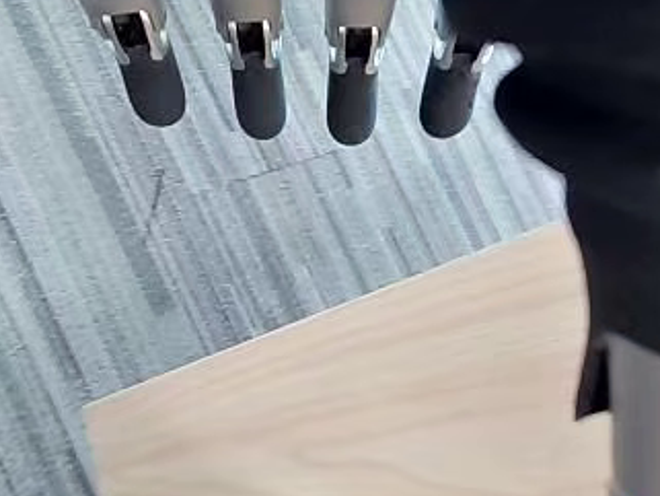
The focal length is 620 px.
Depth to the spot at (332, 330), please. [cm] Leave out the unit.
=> 30.7
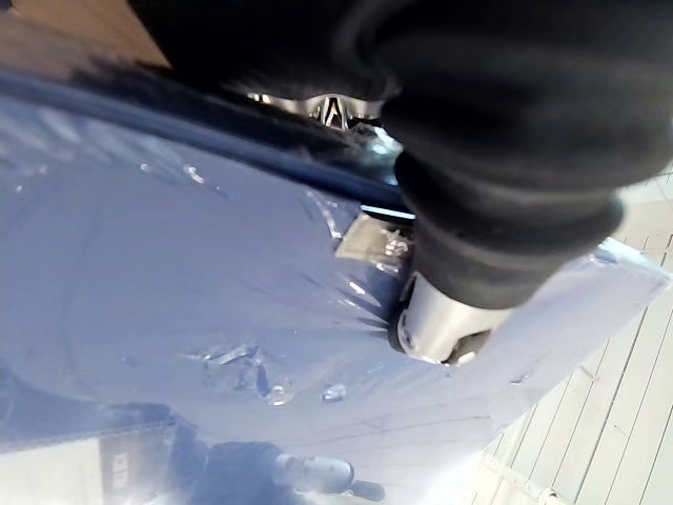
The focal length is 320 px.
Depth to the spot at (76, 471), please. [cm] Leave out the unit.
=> 10.8
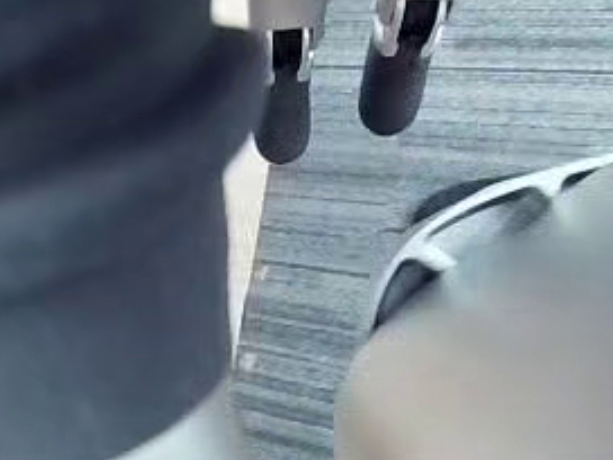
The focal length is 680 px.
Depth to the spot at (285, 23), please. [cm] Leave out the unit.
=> 17.7
